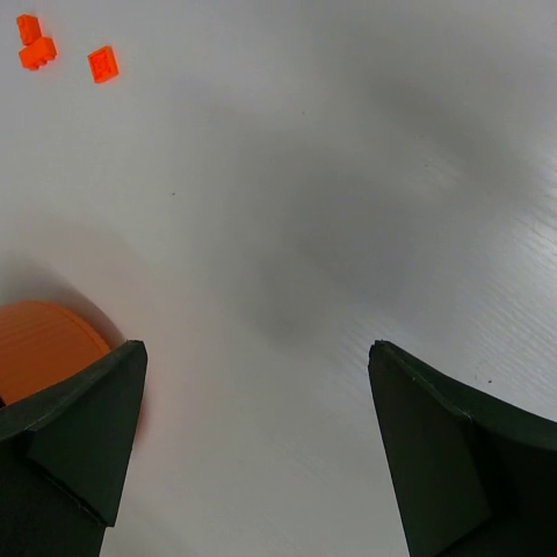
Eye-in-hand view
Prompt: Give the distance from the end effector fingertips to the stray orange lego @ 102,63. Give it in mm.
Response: about 213 millimeters

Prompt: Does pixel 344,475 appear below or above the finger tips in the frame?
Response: below

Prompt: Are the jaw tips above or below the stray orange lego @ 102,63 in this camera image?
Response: below

